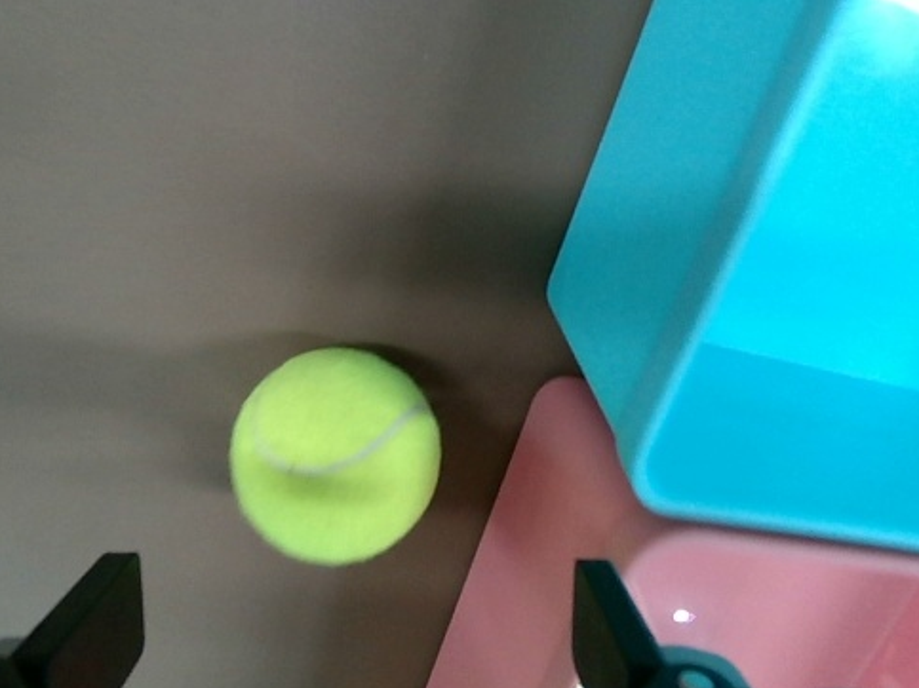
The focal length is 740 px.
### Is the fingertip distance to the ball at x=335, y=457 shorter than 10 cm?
Yes.

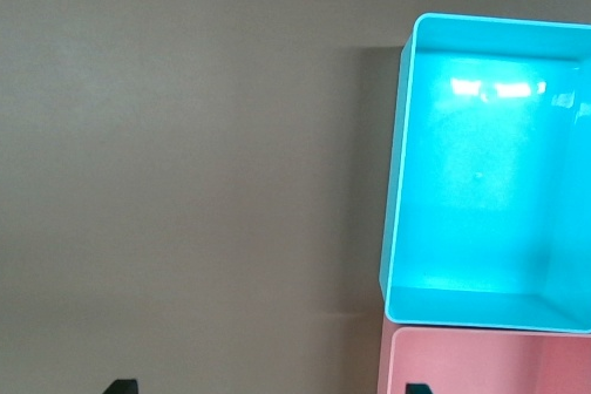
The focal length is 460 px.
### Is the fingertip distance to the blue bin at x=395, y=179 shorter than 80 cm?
Yes.

